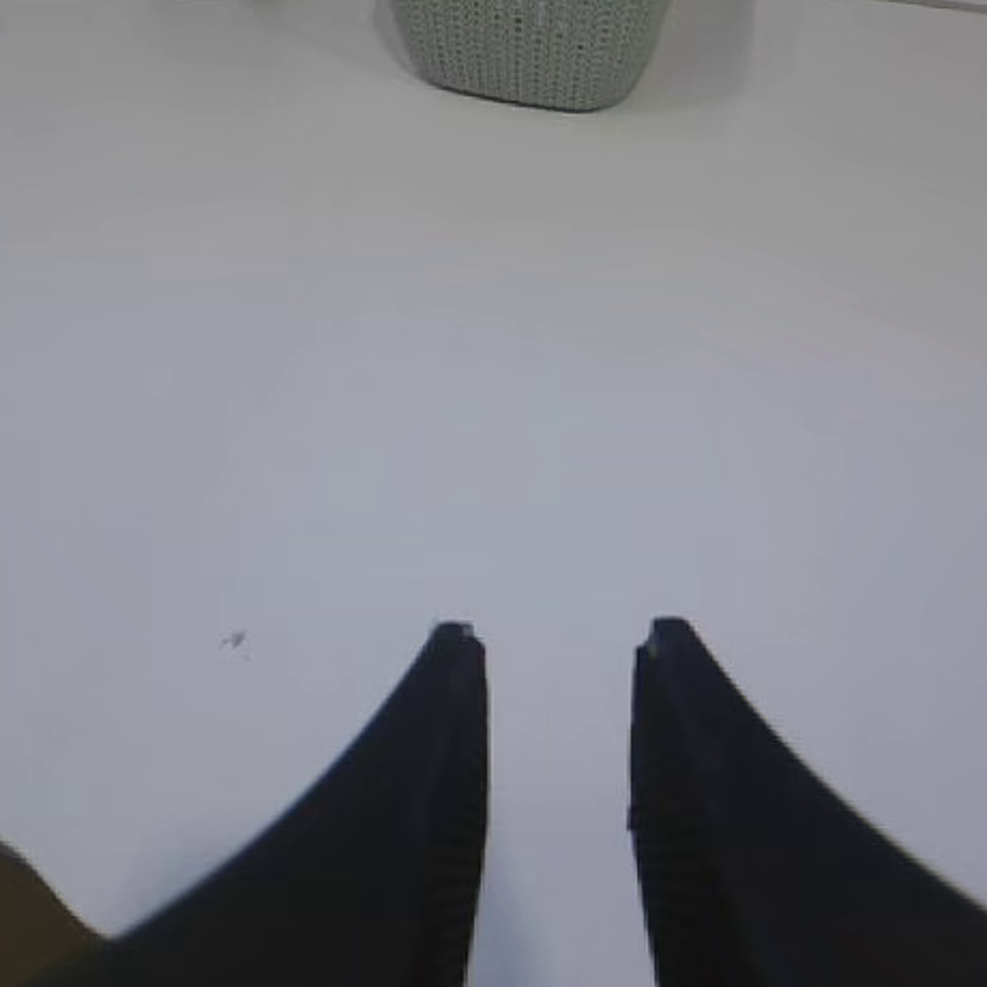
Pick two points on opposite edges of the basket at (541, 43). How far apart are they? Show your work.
Real size ≈ 13.4 cm
Opposite edges: (402, 34), (657, 34)
Size in the image = 657 - 402 = 255 px
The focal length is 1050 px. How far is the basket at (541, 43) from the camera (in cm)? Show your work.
Depth = focal length · real size / size in the image = 1050 · 13.4 / 255 = 55.2 cm
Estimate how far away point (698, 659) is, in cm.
10.6
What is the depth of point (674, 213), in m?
0.52
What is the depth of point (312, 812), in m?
0.08
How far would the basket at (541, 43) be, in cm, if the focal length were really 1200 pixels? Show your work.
Depth = focal length · real size / size in the image = 1200 · 13.4 / 255 = 63.1 cm
